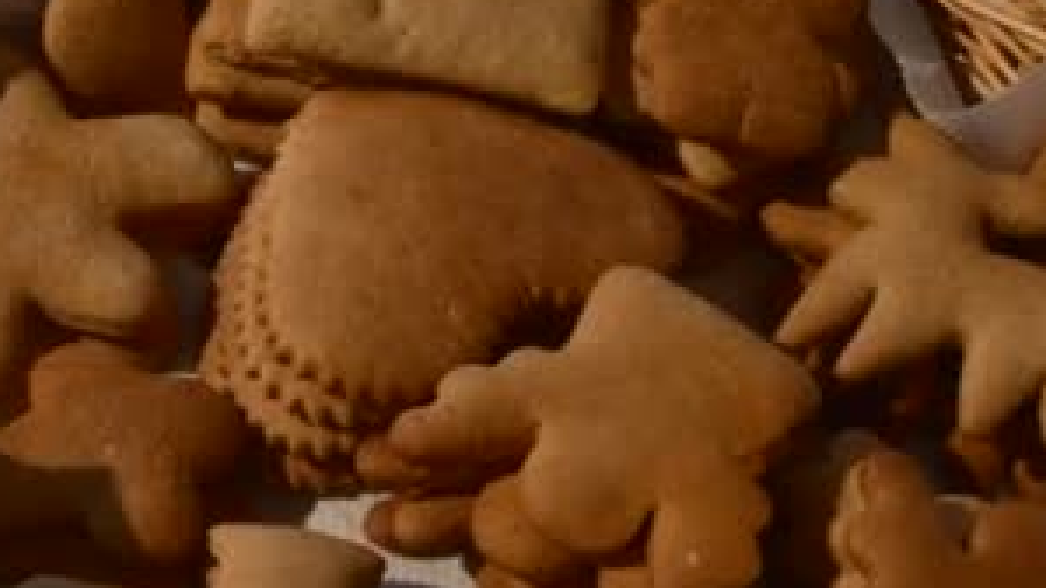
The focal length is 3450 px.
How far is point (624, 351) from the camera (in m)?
0.65
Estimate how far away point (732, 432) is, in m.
0.64
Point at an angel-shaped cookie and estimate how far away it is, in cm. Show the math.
Location: (631, 442)
Endpoints: (404, 414), (767, 460)
Size in pixels = √((767 − 404)² + (460 − 414)²) = 366 px
True size ≈ 6.9 cm
Distance from the camera = focal length × true size ÷ size in pixels = 3450 × 6.9 ÷ 366 = 65.0 cm
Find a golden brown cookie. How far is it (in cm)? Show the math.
Location: (421, 243)
Endpoints: (218, 320), (638, 173)
Size in pixels = √((638 − 218)² + (320 − 173)²) = 445 px
True size ≈ 8.7 cm
Distance from the camera = focal length × true size ÷ size in pixels = 3450 × 8.7 ÷ 445 = 67.4 cm
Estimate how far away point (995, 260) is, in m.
0.68
